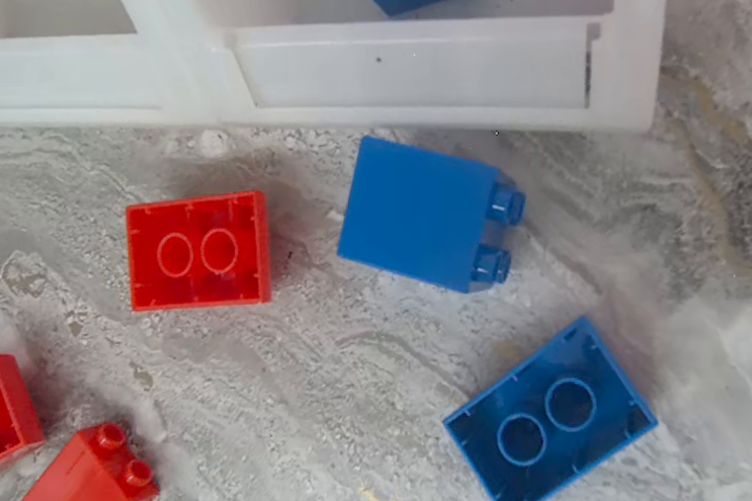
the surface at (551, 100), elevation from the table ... 3.5 cm
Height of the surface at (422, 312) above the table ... 0.0 cm
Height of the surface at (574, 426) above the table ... 2.2 cm
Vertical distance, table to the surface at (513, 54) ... 4.2 cm
